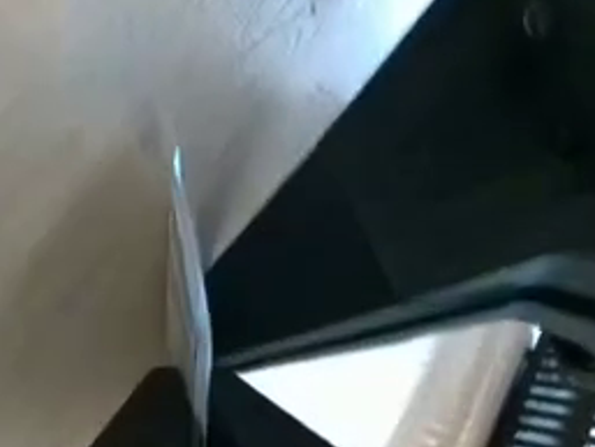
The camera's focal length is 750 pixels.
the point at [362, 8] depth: 16.9 cm.
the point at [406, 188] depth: 11.5 cm.
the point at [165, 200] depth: 12.0 cm.
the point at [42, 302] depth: 10.0 cm.
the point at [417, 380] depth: 23.0 cm.
